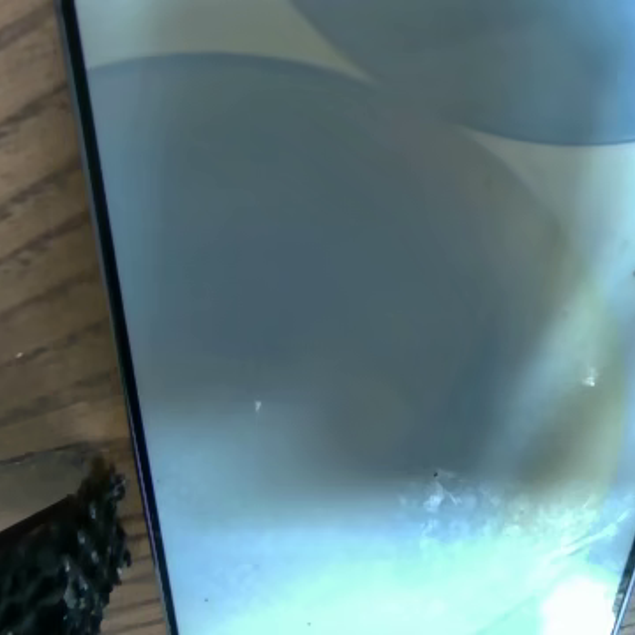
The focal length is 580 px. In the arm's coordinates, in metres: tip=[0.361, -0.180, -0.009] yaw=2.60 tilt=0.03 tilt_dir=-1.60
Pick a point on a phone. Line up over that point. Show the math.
Phone: pixel (429, 187)
Going straight down, the gripper lands at: (387, 521)
Offset right in the image ≈ 0.005 m
Offset up in the image ≈ 0.056 m
Image right, in the arm's axes = (cos(yaw), sin(yaw)) = (cos(2.60), sin(2.60)) = (-0.857, 0.516)
Image up, in the arm's axes = (-sin(yaw), cos(yaw)) = (-0.516, -0.857)
Move = offset right * image right + offset up * image up = 0.005 * (-0.857, 0.516) + 0.056 * (-0.516, -0.857) = (-0.033, -0.045) m
Target = tip + move = (0.361, -0.180) + (-0.033, -0.045) = (0.328, -0.225) m
Distance to move = sqrt((-0.033)^2 + (-0.045)^2) = 0.056 m
Lined up to begin with (within 0.02 m)? 0.056 >= 0.02, so no
